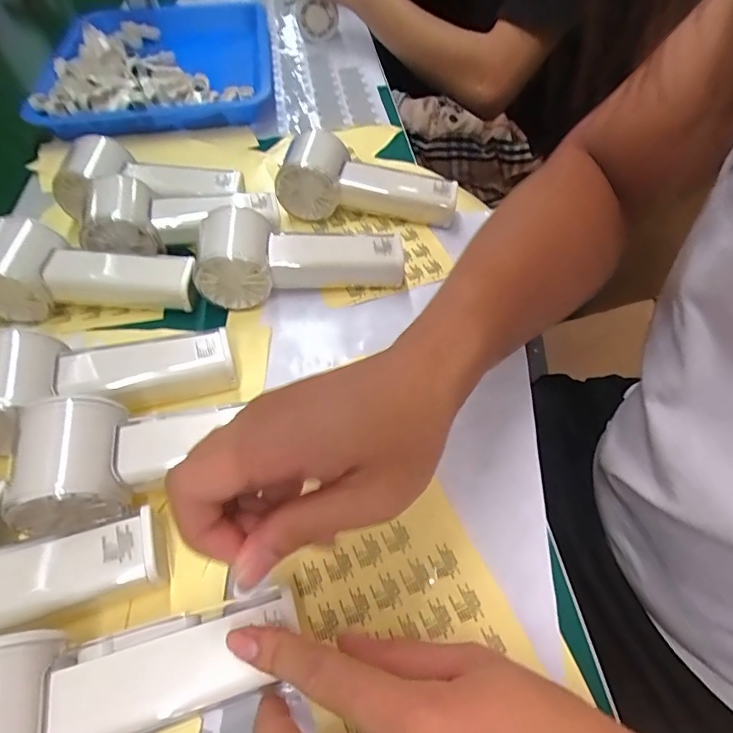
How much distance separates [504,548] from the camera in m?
0.26

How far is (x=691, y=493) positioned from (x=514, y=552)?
10.7 cm

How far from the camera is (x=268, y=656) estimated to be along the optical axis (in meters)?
0.19

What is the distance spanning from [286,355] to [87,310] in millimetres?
161

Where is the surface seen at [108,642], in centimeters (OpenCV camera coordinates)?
(-11.1, 11.9, 20.3)

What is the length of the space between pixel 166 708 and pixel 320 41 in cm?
80.2

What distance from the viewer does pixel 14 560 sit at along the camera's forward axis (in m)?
0.22

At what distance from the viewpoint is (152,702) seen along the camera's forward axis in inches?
7.58

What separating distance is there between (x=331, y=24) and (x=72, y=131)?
1.376ft

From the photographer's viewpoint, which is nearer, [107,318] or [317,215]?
[107,318]

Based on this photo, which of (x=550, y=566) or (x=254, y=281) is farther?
(x=254, y=281)

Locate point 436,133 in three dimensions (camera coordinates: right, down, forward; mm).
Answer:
(111, -368, 747)

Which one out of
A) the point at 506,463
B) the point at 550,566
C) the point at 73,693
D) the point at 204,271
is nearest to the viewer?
the point at 73,693

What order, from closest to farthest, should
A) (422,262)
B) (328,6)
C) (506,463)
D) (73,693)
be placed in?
(73,693), (506,463), (422,262), (328,6)

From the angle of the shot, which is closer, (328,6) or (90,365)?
(90,365)

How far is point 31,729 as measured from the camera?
18.1cm

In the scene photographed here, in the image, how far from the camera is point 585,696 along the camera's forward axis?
0.21 metres

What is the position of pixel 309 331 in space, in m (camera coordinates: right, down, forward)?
(-0.042, -0.025, 0.348)

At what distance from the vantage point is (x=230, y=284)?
1.126ft

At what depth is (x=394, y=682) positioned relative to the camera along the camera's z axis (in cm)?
16.9

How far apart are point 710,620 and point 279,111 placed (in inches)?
25.62

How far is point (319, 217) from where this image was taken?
1.362ft

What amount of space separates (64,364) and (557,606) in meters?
0.31
